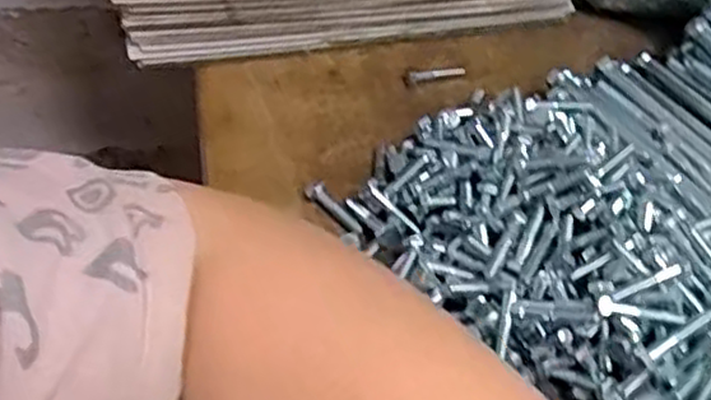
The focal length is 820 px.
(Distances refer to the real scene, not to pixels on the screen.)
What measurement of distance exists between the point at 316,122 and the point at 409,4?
0.133 metres

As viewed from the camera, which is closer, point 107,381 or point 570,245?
point 107,381

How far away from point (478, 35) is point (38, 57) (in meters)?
0.448

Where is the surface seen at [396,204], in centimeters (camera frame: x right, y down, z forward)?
(2.6, 0.3, 50.8)

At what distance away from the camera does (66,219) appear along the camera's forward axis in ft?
0.743

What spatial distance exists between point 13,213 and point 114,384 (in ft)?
0.165

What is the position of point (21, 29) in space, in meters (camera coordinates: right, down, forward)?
(-0.309, -0.160, 0.806)

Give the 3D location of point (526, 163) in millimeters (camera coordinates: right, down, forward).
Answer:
(102, -22, 482)

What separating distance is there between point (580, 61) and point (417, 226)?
23.6cm

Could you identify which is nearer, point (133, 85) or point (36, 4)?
point (36, 4)

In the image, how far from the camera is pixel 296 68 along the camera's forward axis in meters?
0.618

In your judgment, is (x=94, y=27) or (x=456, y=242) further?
(x=94, y=27)

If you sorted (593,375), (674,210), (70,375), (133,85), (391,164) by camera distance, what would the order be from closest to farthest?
1. (70,375)
2. (593,375)
3. (674,210)
4. (391,164)
5. (133,85)

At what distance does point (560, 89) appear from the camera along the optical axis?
1.842 ft

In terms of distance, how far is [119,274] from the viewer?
0.225 m

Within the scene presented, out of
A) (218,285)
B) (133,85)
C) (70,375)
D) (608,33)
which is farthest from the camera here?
(133,85)

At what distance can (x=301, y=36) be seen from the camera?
2.043ft

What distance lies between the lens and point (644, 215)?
0.453 metres

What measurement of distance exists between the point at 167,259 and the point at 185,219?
0.016 metres

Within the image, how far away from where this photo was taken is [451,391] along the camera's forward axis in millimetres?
222

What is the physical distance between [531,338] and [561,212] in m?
0.083

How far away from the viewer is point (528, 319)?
1.382ft

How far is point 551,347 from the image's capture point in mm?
419
